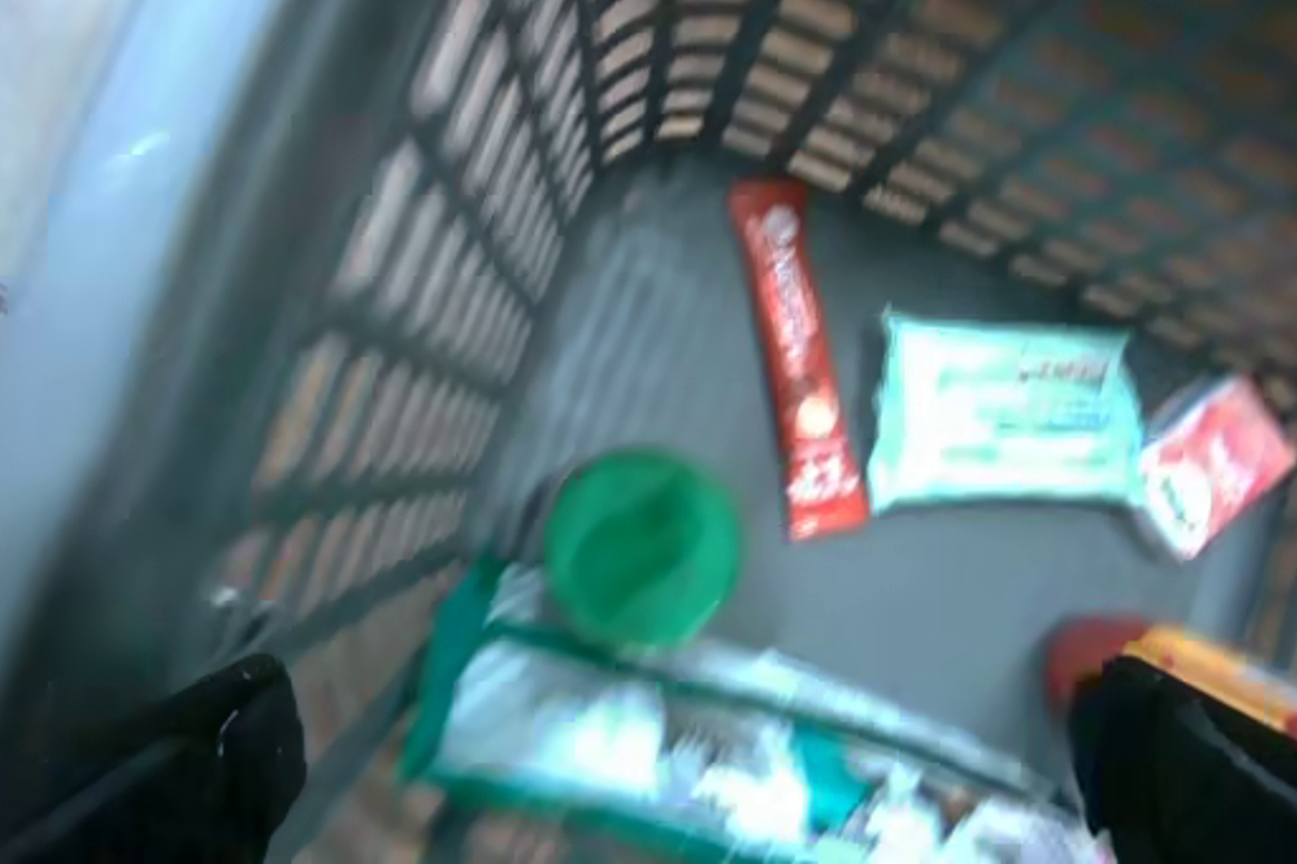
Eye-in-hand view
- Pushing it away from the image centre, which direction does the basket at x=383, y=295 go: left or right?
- Left.
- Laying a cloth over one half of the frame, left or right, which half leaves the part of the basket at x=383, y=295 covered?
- Left.
